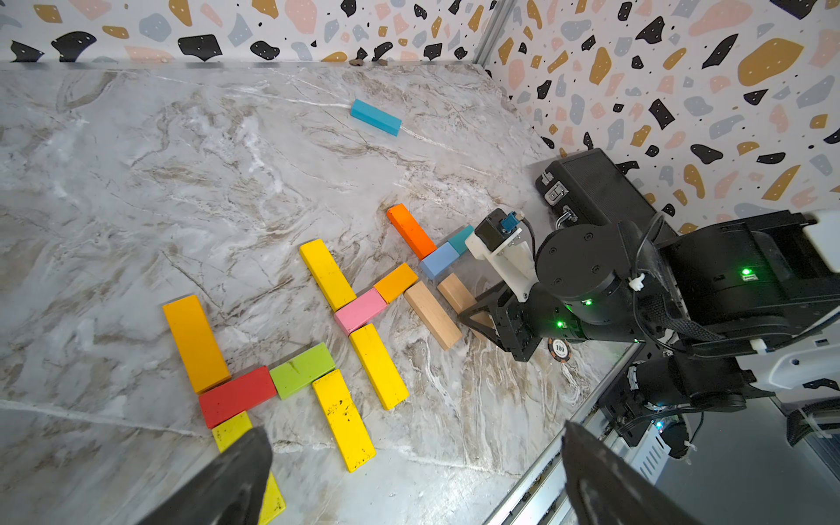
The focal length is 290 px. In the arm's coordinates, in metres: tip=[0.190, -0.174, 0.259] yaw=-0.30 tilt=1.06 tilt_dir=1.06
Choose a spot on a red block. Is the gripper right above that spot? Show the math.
Red block: pixel (243, 392)
Spot straight below the gripper: (329, 458)
Gap right in the image ≈ -0.089 m
Gap up in the image ≈ 0.050 m
Image right, in the arm's axes = (cos(yaw), sin(yaw)) = (cos(-0.30), sin(-0.30)) = (0.955, -0.296)
Image up, in the arm's axes = (-sin(yaw), cos(yaw)) = (0.296, 0.955)
Move = gap right * image right + gap up * image up = -0.089 * (0.955, -0.296) + 0.050 * (0.296, 0.955) = (-0.070, 0.074) m
Target = tip + move = (0.190, -0.174) + (-0.070, 0.074) = (0.120, -0.100) m
Length of the move = sqrt((-0.070)^2 + 0.074^2) = 0.102 m
Lined up (within 0.02 m)? 0.102 >= 0.02, so no
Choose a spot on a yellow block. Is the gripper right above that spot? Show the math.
Yellow block: pixel (357, 449)
Spot straight below the gripper: (329, 458)
Gap right in the image ≈ 0.025 m
Gap up in the image ≈ 0.008 m
Image right, in the arm's axes = (cos(yaw), sin(yaw)) = (cos(-0.30), sin(-0.30)) = (0.955, -0.296)
Image up, in the arm's axes = (-sin(yaw), cos(yaw)) = (0.296, 0.955)
Move = gap right * image right + gap up * image up = 0.025 * (0.955, -0.296) + 0.008 * (0.296, 0.955) = (0.026, 0.000) m
Target = tip + move = (0.190, -0.174) + (0.026, 0.000) = (0.216, -0.174) m
Length of the move = sqrt(0.026^2 + 0.000^2) = 0.026 m
Lined up (within 0.02 m)? 0.026 >= 0.02, so no
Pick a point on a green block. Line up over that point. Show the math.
Green block: pixel (295, 374)
Spot straight below the gripper: (329, 458)
Gap right in the image ≈ -0.046 m
Gap up in the image ≈ 0.070 m
Image right, in the arm's axes = (cos(yaw), sin(yaw)) = (cos(-0.30), sin(-0.30)) = (0.955, -0.296)
Image up, in the arm's axes = (-sin(yaw), cos(yaw)) = (0.296, 0.955)
Move = gap right * image right + gap up * image up = -0.046 * (0.955, -0.296) + 0.070 * (0.296, 0.955) = (-0.023, 0.080) m
Target = tip + move = (0.190, -0.174) + (-0.023, 0.080) = (0.167, -0.094) m
Length of the move = sqrt((-0.023)^2 + 0.080^2) = 0.083 m
Lined up before moving (within 0.02 m)? 0.083 >= 0.02, so no
